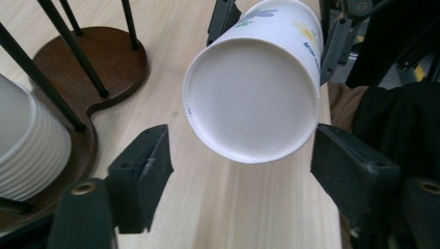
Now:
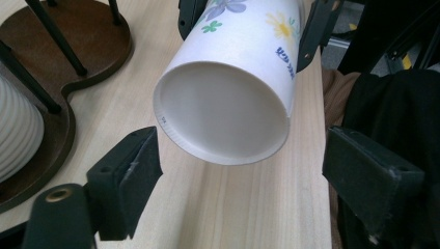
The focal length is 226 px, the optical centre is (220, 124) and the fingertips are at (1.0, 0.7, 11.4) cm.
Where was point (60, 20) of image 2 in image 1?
[86, 47]
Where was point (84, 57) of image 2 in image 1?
[106, 80]
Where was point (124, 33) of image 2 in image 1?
[141, 57]
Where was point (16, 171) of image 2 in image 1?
[47, 185]
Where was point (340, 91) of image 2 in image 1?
[348, 105]
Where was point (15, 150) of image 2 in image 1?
[47, 166]
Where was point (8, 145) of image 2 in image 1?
[43, 161]
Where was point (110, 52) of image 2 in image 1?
[129, 75]
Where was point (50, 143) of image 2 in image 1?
[76, 160]
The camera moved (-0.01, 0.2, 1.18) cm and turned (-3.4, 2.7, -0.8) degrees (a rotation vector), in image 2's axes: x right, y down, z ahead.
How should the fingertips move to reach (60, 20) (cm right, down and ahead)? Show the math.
In image 1: (86, 47)
Lens distortion: small
With the camera's turn undone = (86, 47) rotated by (3.4, -2.7, 0.8) degrees = (69, 27)
Parallax in x = 69 - 60 = 9 px, too small to triangulate
Depth by eye ≈ 20.7 cm
Right of the camera ≈ -14.8 cm
Down from the camera ≈ -9.7 cm
Offset = (right, down, depth) - fingertips = (-14.8, -9.7, 20.7) - (1.0, 0.7, 11.4) = (-15.8, -10.4, 9.3) cm
Between the fingers? no
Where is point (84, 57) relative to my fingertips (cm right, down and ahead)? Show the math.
In image 1: (106, 80)
Lens distortion: small
With the camera's turn undone = (106, 80) rotated by (3.4, -2.7, 0.8) degrees = (91, 63)
Parallax in x = 91 - 84 = 7 px, too small to triangulate
Depth by eye ≈ 19.2 cm
Right of the camera ≈ -11.7 cm
Down from the camera ≈ -5.8 cm
Offset = (right, down, depth) - fingertips = (-11.7, -5.8, 19.2) - (1.0, 0.7, 11.4) = (-12.7, -6.5, 7.8) cm
Between the fingers? no
